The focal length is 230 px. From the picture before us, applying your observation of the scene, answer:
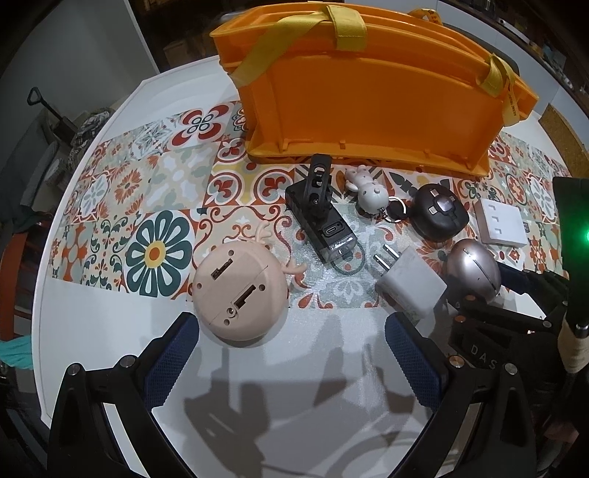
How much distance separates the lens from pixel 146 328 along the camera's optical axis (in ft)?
0.56

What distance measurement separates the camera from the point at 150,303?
0.18 m

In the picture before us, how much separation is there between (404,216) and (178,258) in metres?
0.21

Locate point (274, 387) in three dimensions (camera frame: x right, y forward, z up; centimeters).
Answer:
(-1.3, 14.9, -10.5)

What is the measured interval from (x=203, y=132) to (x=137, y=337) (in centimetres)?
26.0

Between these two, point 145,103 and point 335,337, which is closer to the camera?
point 335,337

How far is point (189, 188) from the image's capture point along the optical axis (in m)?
0.22

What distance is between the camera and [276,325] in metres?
0.17

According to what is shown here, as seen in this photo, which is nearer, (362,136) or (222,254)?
(222,254)

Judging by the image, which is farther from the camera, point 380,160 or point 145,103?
point 145,103

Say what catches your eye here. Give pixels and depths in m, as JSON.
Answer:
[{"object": "pink round toy", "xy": [239, 294], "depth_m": 0.142}]

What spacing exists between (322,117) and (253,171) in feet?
0.29

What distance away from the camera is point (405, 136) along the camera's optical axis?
0.18m

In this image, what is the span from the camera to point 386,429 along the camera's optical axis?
0.13m

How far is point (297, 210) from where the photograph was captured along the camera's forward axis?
7.28 inches

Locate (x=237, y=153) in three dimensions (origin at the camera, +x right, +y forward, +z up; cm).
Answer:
(-6.1, 23.5, 11.0)

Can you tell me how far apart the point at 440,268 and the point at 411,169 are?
111 mm

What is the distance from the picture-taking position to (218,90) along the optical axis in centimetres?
30.6
